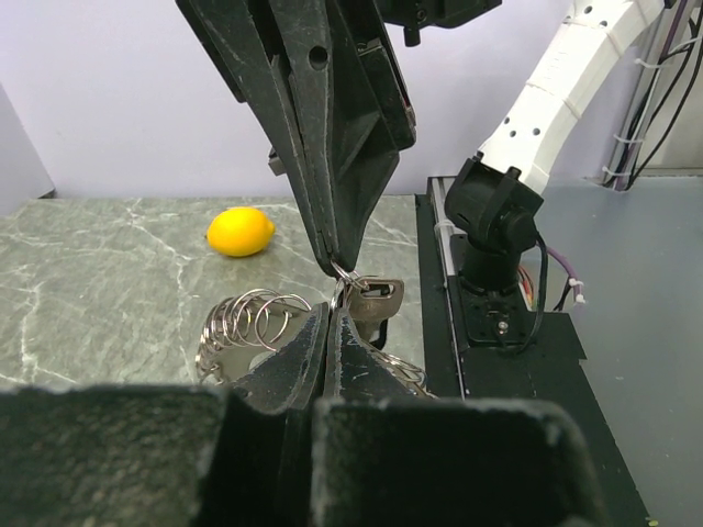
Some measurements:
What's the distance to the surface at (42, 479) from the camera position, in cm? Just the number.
3.0
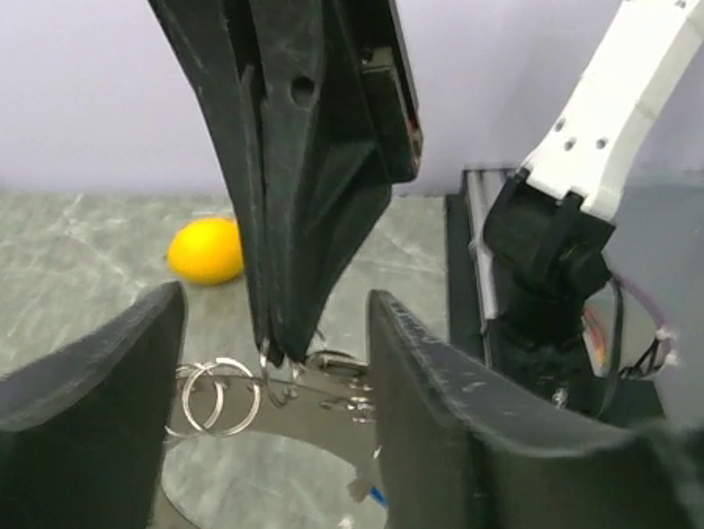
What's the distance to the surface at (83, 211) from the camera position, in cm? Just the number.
77.5
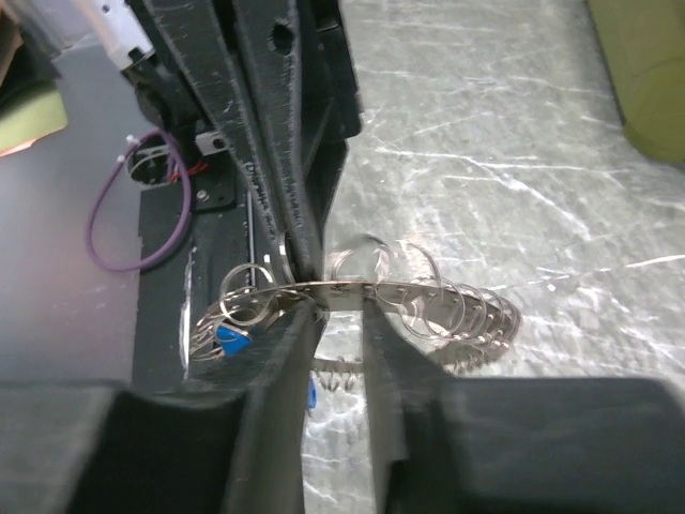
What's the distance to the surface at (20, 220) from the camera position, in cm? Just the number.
50.2
